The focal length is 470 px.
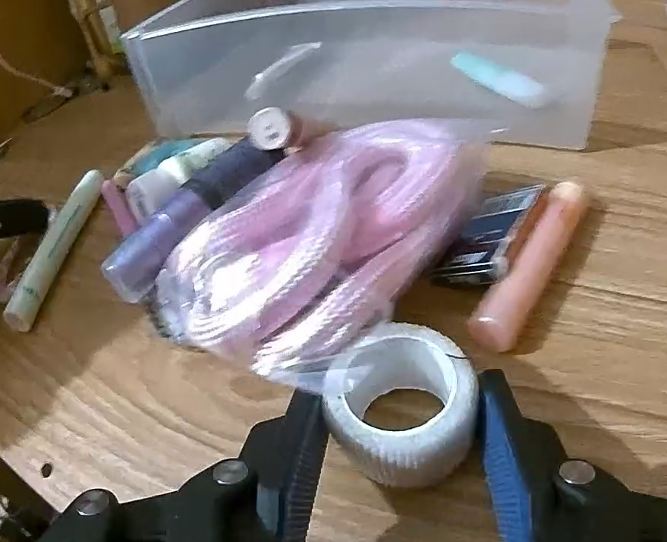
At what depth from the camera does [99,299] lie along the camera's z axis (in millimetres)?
192

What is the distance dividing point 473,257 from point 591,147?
0.387ft

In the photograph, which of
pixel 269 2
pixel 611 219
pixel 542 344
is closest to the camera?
pixel 542 344

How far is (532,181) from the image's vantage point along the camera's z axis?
193mm

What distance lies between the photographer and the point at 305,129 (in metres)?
0.18

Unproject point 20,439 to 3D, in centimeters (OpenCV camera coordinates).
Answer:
(-12.5, 6.5, 14.5)

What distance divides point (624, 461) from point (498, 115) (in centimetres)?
16.6

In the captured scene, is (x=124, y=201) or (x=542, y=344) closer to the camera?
(x=542, y=344)

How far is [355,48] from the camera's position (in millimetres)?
203

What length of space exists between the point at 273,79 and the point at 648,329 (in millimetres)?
208

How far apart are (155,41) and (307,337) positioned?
20.5 centimetres

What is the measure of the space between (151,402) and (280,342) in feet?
0.21

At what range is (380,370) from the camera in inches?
4.94

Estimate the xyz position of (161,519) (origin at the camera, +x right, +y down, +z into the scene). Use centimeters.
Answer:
(-3.1, 4.2, 6.9)

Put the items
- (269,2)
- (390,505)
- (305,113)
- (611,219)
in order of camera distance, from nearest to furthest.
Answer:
(390,505), (611,219), (305,113), (269,2)

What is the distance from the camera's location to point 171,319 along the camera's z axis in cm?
14.0

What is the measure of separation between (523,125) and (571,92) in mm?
30

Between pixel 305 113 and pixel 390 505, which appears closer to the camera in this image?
pixel 390 505

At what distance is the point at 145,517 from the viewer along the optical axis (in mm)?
69

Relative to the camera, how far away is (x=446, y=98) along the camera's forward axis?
0.688 ft

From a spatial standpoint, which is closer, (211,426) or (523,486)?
(523,486)

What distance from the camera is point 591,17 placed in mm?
152

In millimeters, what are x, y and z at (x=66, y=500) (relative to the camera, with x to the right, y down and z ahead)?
(-93, 76, 126)
